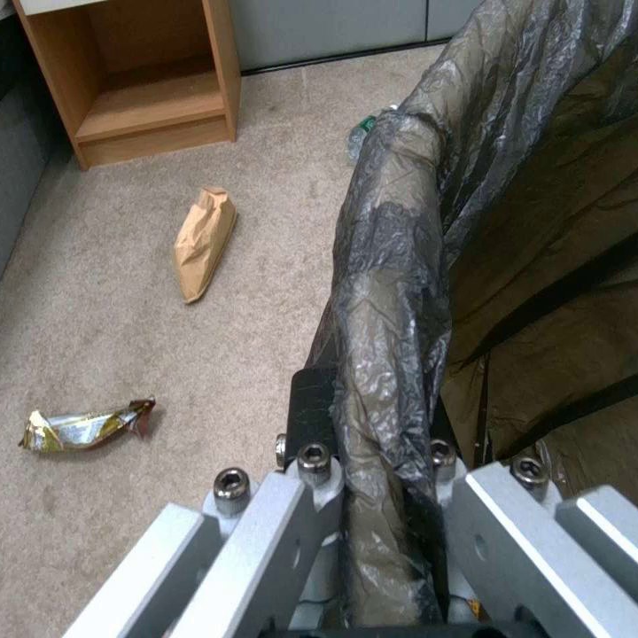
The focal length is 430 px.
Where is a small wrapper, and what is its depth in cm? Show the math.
Pixel: (66, 432)
Endpoints: (24, 434), (147, 419)
Size in pixels = √((147 − 24)² + (434 − 419)²) = 124 px
Real size ≈ 16.3 cm
Depth = focal length × real size ÷ size in pixels = 430 × 16.3 ÷ 124 = 56.5 cm
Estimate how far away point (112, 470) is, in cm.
58.4
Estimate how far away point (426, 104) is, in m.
0.166
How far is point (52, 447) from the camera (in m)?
0.582
